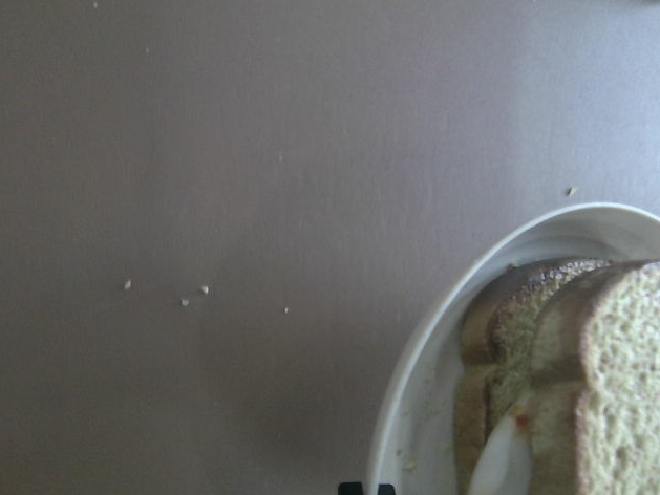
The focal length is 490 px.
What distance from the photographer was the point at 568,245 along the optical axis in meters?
0.198

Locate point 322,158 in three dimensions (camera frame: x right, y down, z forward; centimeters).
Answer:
(-0.3, -3.8, 20.9)

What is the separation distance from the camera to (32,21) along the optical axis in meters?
0.165

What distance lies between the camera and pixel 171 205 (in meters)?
0.185

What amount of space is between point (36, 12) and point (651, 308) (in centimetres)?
22.0

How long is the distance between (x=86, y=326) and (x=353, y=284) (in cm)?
10.6

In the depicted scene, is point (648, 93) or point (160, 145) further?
point (648, 93)

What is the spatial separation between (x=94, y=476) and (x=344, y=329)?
0.362ft

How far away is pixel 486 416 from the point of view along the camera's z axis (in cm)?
15.8

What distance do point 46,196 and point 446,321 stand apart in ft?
0.479

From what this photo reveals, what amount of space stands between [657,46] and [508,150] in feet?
0.452

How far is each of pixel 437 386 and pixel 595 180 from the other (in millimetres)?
177

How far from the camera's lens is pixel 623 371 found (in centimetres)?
13.8

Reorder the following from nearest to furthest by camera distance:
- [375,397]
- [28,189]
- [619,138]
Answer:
1. [28,189]
2. [375,397]
3. [619,138]

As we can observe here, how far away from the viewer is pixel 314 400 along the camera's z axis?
0.689 feet

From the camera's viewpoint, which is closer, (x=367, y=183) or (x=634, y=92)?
(x=367, y=183)

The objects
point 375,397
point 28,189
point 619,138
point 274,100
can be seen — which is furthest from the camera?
point 619,138

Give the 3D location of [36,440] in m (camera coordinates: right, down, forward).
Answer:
(-0.102, 0.067, 0.169)

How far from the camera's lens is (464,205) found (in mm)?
240

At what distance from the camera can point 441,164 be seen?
23.4 cm

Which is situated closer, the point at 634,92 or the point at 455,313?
the point at 455,313

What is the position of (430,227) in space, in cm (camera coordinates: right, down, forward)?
(4.8, -1.0, 23.2)

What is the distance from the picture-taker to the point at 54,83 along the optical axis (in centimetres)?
16.9
